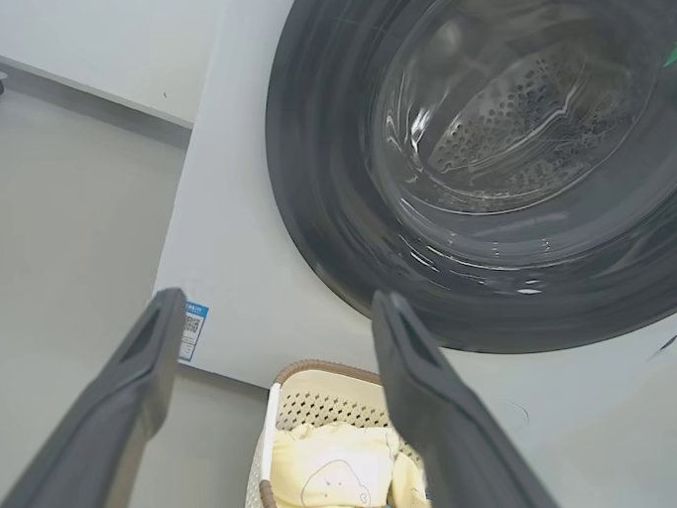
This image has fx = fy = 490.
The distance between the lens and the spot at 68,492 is 6.1 centimeters.
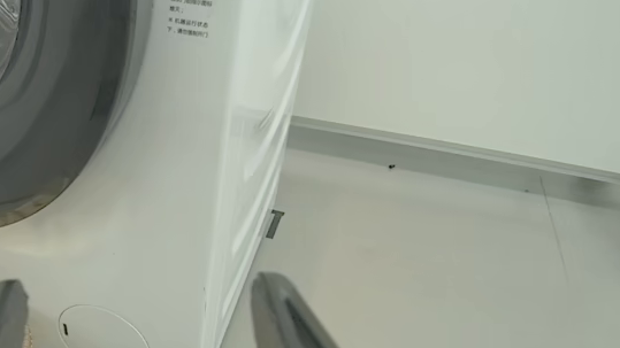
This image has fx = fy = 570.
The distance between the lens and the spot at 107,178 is 44.7 centimeters.
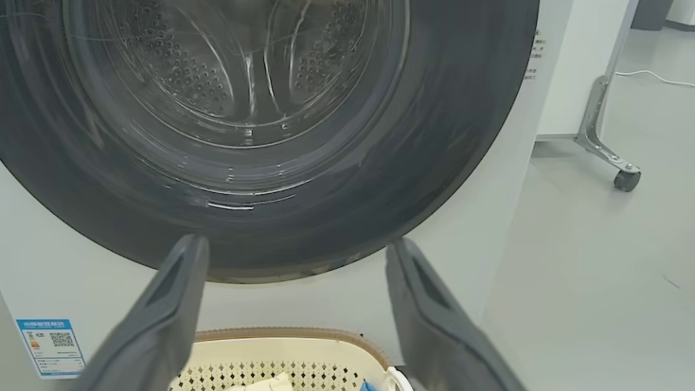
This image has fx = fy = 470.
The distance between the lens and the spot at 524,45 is 38.3 centimeters.
